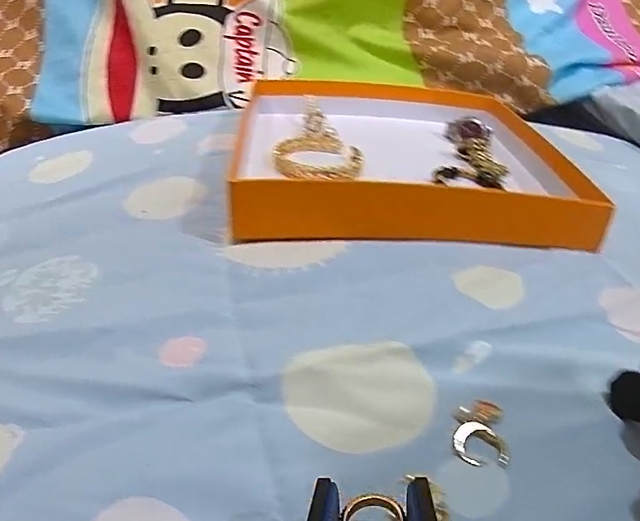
I want to know how far the spot at pixel [596, 119] is from the camera. A rough figure will do.
51 cm.
What's the camera's distance to the spot at pixel [628, 18]? A rough figure will do.
61 cm.
what depth is the spot at pixel [370, 403] at
A rough figure will do.
17 cm.
does the spot at pixel [628, 387] sit further than 9 cm away from the lens
Answer yes or no.
Yes.
